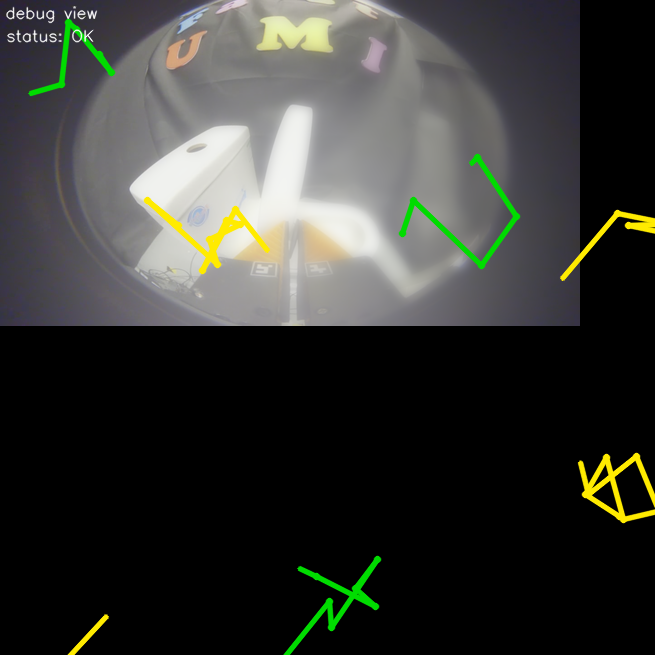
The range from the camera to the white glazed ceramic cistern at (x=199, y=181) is 0.19 m.
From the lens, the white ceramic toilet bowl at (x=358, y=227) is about 0.49 m away.
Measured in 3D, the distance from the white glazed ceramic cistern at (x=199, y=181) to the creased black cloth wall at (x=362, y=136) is 0.95 m.
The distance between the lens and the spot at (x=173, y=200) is 0.14 m.
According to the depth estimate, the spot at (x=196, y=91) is 0.65 m from the camera.
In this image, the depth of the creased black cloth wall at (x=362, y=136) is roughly 0.88 m.
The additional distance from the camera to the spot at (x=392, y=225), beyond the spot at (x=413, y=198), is 0.17 m.
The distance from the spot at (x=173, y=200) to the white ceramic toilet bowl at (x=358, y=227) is 0.60 m.
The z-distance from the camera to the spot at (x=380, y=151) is 0.90 m.
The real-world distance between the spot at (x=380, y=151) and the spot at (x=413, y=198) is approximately 0.47 m.
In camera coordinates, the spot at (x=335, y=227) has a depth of 0.56 m.
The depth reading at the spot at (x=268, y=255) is 0.08 m.
